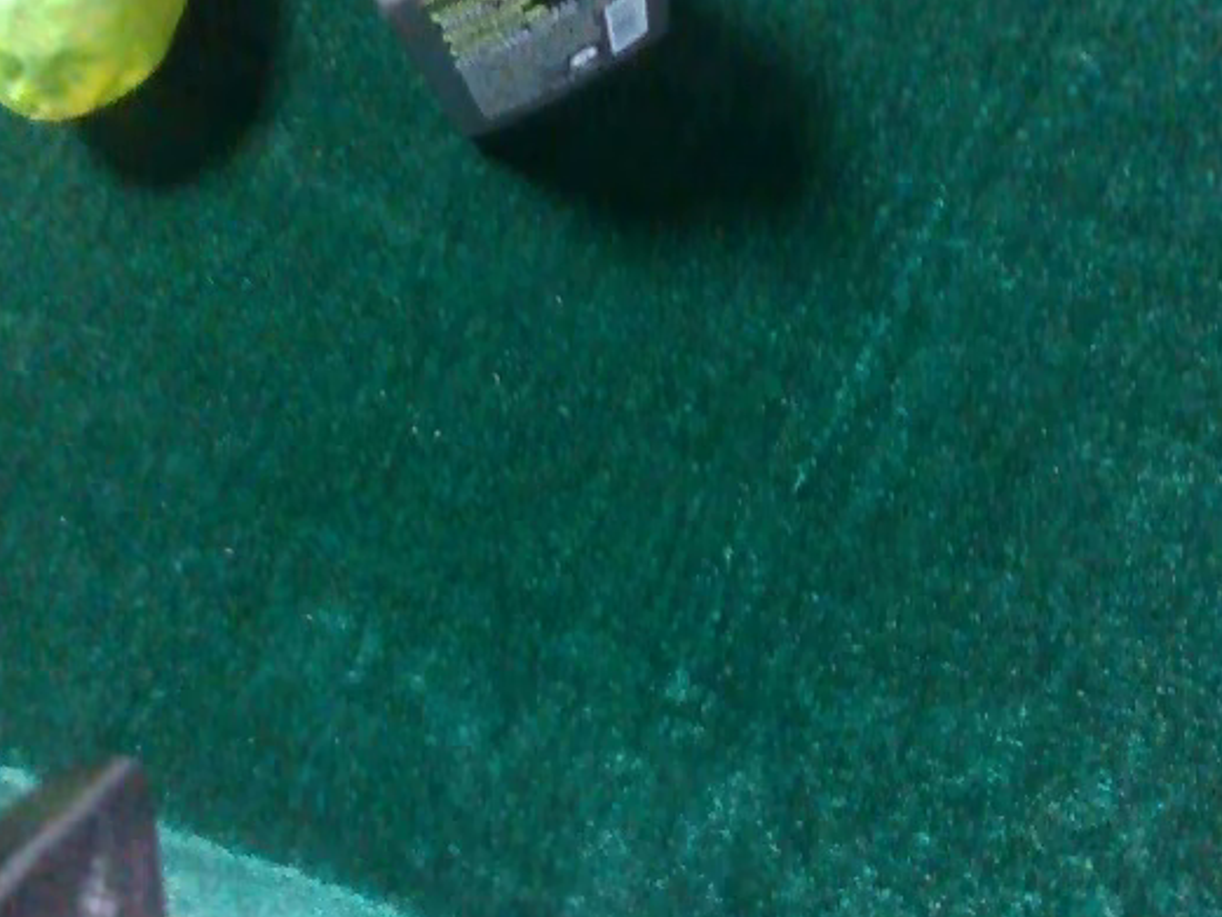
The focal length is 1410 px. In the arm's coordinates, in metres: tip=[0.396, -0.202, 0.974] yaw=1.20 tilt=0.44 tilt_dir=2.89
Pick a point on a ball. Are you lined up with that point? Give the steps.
Ball: pixel (57, 12)
Where the gripper would land: (716, 653)
Error right in the picture: about -0.150 m
Error up in the picture: about 0.152 m
Picture right, in the arm's axes = (cos(yaw), sin(yaw)) = (cos(1.20), sin(1.20)) = (0.362, 0.932)
Picture up, in the arm's axes = (-sin(yaw), cos(yaw)) = (-0.932, 0.362)
Move = error right * picture right + error up * picture up = -0.150 * (0.362, 0.932) + 0.152 * (-0.932, 0.362) = (-0.196, -0.085) m
New position = tip + move = (0.396, -0.202) + (-0.196, -0.085) = (0.200, -0.287) m
Length of the move = sqrt((-0.196)^2 + (-0.085)^2) = 0.214 m
Lined up (within 0.02 m)? 0.214 >= 0.02, so no
